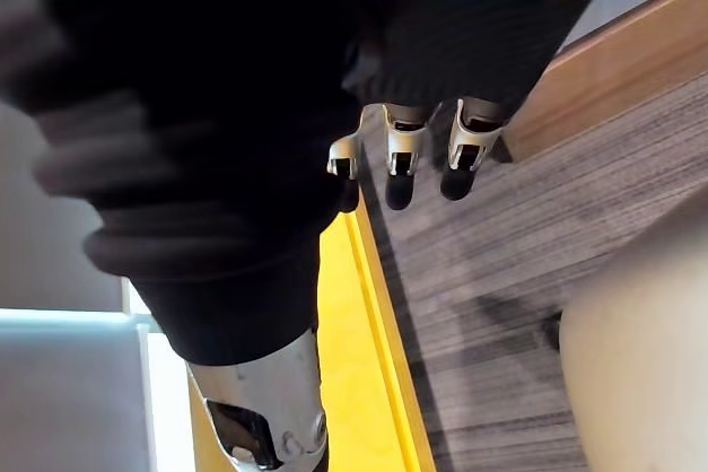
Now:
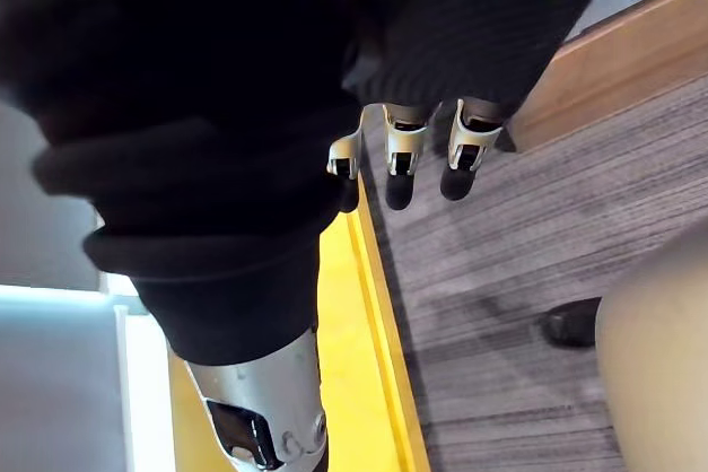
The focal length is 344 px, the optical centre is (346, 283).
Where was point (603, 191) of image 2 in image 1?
[600, 196]
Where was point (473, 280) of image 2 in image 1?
[476, 288]
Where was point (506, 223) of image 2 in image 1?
[506, 231]
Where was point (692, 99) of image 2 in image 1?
[685, 102]
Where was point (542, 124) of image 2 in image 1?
[535, 135]
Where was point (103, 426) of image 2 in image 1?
[127, 440]
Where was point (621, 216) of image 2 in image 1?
[619, 220]
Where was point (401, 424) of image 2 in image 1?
[407, 432]
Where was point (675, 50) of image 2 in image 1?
[662, 57]
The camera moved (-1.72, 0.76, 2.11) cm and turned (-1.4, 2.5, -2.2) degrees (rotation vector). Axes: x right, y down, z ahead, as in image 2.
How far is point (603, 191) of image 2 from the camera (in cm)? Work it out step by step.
Same point in image 1: (600, 196)
Lens distortion: small
With the camera's turn undone = (600, 196) rotated by (1.4, -2.5, 2.2) degrees = (582, 199)
Parallax in x = 582 − 603 = -21 px
Pixels from centre = 582 − 346 = 236 px
Depth = (focal length × move right − pixels from centre × move ahead) ÷ parallax = (344 × (-1.72) − 236 × 2.11) ÷ (-21) = (-591.68 − 497.96) ÷ (-21) = -1089.64 ÷ (-21) = 51.9 cm
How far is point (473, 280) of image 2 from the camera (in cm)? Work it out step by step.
Same point in image 1: (476, 288)
Lens distortion: small
With the camera's turn undone = (476, 288) rotated by (1.4, -2.5, 2.2) degrees = (459, 284)
Parallax in x = 459 − 473 = -14 px
Pixels from centre = 459 − 346 = 113 px
Depth = (focal length × move right − pixels from centre × move ahead) ÷ parallax = (344 × (-1.72) − 113 × 2.11) ÷ (-14) = (-591.68 − 238.43) ÷ (-14) = -830.11 ÷ (-14) = 59.3 cm
